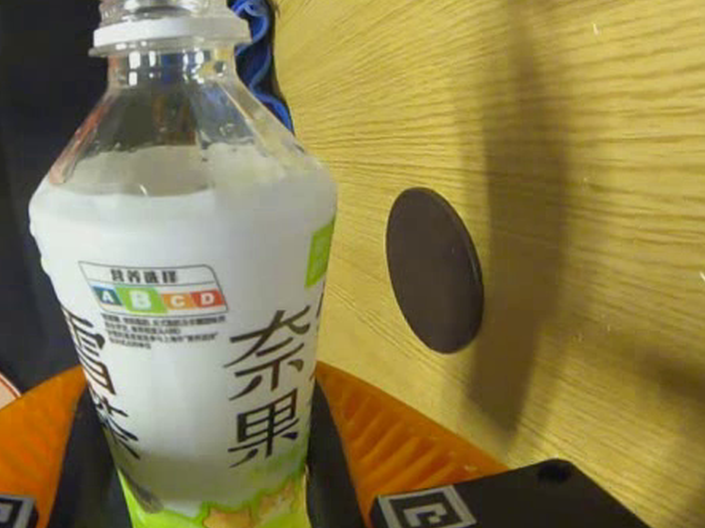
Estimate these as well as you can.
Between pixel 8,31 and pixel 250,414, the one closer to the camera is pixel 250,414.
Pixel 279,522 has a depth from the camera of 12.6 cm.
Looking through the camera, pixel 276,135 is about 8.7 cm away.
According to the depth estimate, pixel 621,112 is 13.3 cm from the camera.
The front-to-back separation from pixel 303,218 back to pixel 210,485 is 2.0 cm.
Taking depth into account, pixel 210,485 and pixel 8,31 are 53.5 cm apart.
